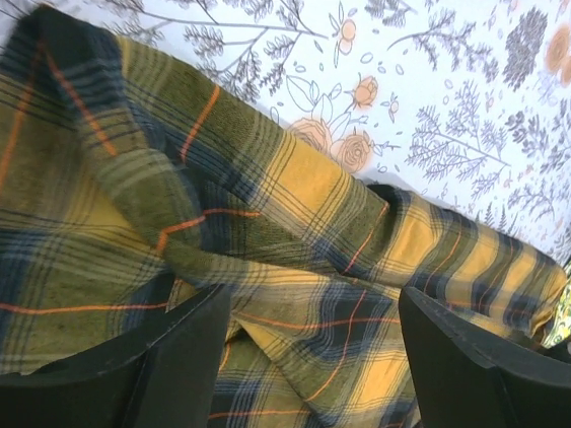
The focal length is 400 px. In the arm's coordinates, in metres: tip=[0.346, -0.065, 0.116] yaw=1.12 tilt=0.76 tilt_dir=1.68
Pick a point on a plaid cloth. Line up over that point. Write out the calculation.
Plaid cloth: pixel (149, 191)
Spot straight below the gripper: (220, 223)
Offset right in the picture ≈ -0.035 m
Offset up in the picture ≈ 0.032 m
Picture right, in the arm's axes = (cos(yaw), sin(yaw)) = (cos(1.12), sin(1.12)) = (0.436, 0.900)
Picture up, in the arm's axes = (-sin(yaw), cos(yaw)) = (-0.900, 0.436)
Move = offset right × picture right + offset up × picture up = -0.035 × (0.436, 0.900) + 0.032 × (-0.900, 0.436) = (-0.044, -0.018) m
Target = tip + move = (0.346, -0.065) + (-0.044, -0.018) = (0.302, -0.083) m
Length of the move = √((-0.044)² + (-0.018)²) = 0.048 m
Already lined up (within 0.02 m)? 0.048 ≥ 0.02, so no
